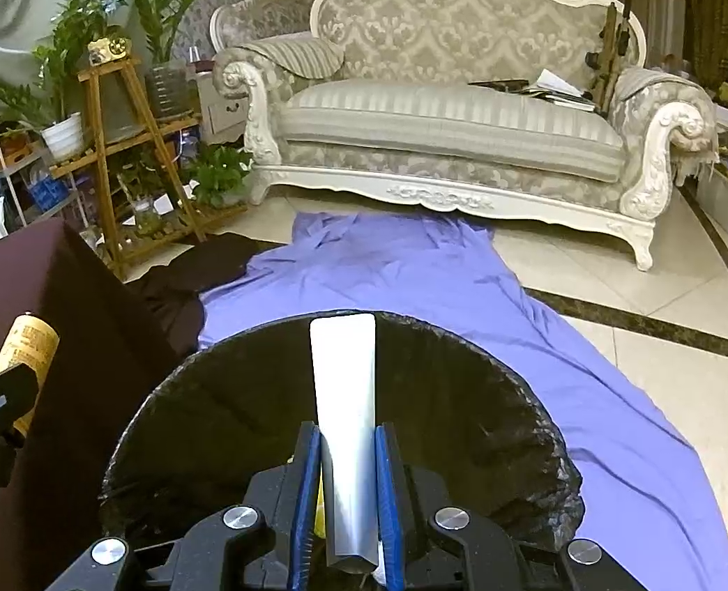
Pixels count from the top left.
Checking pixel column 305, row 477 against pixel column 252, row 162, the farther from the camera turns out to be pixel column 252, row 162.
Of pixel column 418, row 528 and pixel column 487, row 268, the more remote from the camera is pixel column 487, row 268.
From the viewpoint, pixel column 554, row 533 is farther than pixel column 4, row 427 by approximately 7.9 cm.
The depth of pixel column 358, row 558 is 8.9 cm.
